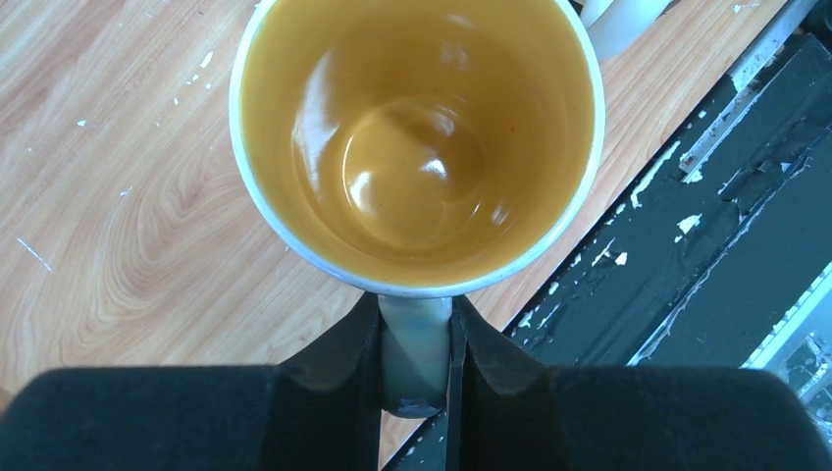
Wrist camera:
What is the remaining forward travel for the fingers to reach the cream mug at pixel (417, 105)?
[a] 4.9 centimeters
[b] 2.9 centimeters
[a] 4.9 centimeters

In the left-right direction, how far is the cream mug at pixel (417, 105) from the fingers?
left: 0.2 centimeters

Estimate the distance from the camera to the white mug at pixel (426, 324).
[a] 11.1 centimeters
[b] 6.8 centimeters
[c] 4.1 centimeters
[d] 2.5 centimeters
[a] 11.1 centimeters

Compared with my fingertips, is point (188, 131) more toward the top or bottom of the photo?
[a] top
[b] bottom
[a] top

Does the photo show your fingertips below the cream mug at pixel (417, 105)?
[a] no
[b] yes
[b] yes

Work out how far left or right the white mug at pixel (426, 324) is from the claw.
right: 0.2 centimeters

